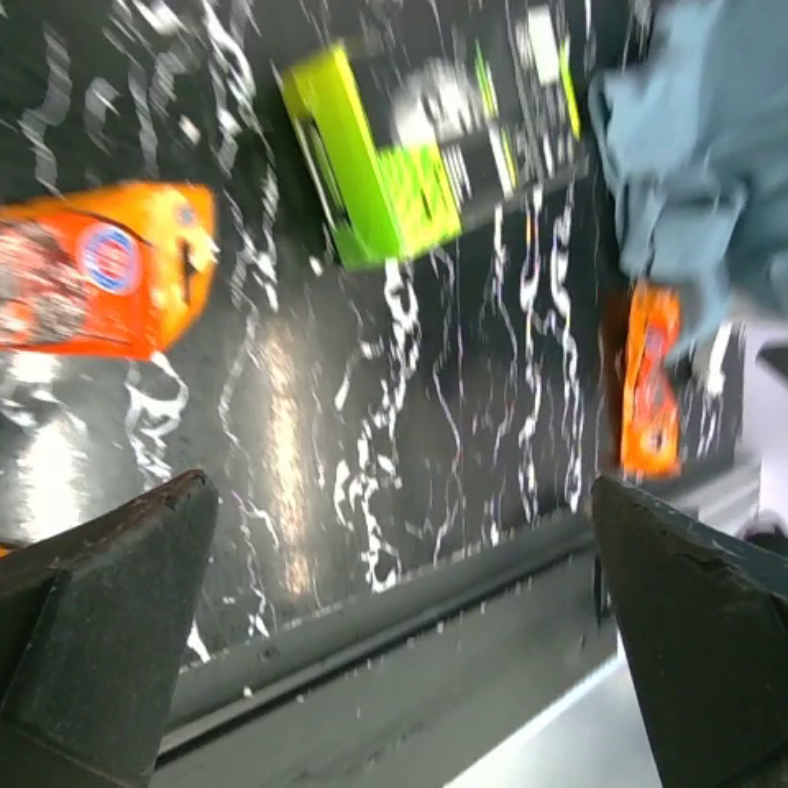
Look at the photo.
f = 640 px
If x were measured rightward from the left edge, which of the orange razor packet seen at (102, 271) and the image centre would have the higher x, the object or the centre?
A. the centre B. the object
A.
To move the orange razor packet seen at (102, 271) to the centre of the picture, should it be slid left or right?
A. right B. left
A.
